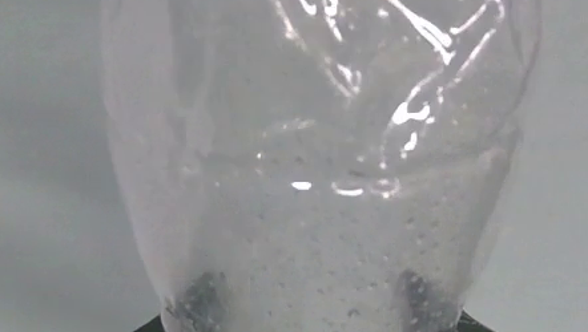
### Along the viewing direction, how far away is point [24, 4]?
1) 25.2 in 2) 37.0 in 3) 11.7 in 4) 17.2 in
4)

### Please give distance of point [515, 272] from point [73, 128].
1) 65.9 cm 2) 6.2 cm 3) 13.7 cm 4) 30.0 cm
4)

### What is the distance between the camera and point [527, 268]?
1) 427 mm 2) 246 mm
2)

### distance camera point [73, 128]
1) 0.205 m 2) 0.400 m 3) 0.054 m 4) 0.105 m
2)

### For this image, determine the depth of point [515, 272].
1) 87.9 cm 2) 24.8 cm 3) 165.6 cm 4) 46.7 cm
2)

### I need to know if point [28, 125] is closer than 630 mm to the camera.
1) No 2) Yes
2)

